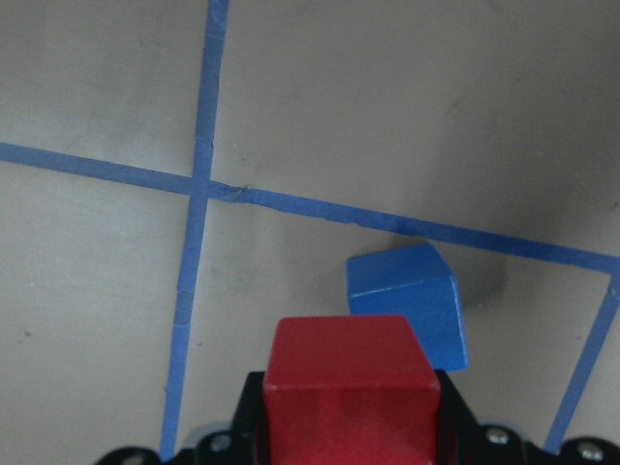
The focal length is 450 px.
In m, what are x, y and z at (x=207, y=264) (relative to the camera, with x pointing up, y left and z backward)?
(-0.018, 0.059, -0.254)

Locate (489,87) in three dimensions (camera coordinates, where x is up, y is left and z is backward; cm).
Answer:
(7.1, -8.8, -22.2)

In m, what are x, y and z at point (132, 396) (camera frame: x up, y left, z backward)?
(-0.102, 0.112, -0.280)

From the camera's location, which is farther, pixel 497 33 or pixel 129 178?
pixel 129 178

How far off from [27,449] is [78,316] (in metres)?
0.11

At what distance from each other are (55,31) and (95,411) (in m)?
0.22

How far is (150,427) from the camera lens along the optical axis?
0.29m

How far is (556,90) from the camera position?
0.724ft

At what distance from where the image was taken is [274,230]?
0.25 m

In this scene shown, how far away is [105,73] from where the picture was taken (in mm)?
228

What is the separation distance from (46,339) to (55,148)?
11.6 cm

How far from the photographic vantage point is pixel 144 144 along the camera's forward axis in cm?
23.7

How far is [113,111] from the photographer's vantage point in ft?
0.76

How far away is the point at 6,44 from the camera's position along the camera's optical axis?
0.23m

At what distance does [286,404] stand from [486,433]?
5.2 cm

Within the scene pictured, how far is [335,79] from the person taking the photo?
224 millimetres

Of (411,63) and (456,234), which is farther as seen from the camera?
(456,234)

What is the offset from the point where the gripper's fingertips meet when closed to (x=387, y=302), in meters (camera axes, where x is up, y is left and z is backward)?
(0.026, -0.022, -0.044)

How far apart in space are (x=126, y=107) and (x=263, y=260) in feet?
0.35

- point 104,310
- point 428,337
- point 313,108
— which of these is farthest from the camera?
point 104,310

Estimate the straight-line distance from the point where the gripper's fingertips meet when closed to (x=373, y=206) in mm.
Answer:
110

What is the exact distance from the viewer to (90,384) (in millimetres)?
279

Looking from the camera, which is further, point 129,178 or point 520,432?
point 520,432

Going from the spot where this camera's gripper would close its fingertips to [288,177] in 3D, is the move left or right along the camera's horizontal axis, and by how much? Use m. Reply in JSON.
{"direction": "left", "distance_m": 0.024}

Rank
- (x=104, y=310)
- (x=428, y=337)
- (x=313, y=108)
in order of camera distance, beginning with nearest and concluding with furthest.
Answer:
(x=428, y=337), (x=313, y=108), (x=104, y=310)

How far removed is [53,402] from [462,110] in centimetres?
29.8

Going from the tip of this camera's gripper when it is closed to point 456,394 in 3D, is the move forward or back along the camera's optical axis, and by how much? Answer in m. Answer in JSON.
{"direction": "back", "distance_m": 0.026}
